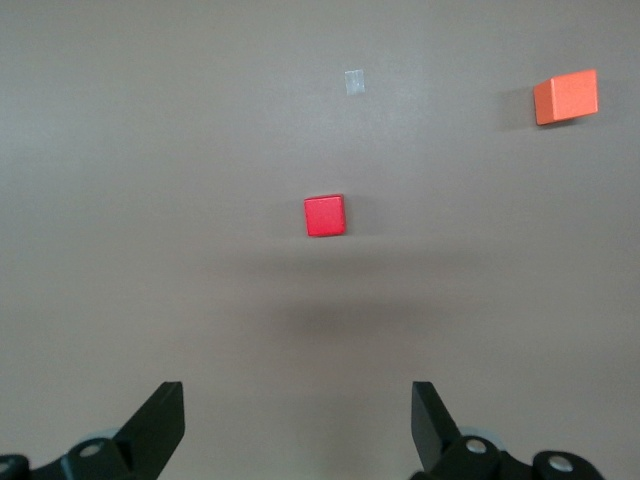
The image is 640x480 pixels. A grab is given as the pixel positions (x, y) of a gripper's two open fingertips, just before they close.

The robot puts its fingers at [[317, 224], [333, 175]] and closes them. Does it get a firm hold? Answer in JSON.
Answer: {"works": false, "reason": "finger_hits_object"}

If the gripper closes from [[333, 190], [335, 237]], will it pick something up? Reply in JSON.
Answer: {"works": true}

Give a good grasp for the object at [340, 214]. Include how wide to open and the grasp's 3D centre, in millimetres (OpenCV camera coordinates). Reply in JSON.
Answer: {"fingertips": [[301, 217], [353, 212]], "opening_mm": 71, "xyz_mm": [5, -39, 525]}

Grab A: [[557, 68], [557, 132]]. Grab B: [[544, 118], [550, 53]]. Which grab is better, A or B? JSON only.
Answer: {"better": "A", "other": "finger_hits_object"}

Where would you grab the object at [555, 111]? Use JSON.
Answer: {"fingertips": [[562, 63], [563, 135]]}

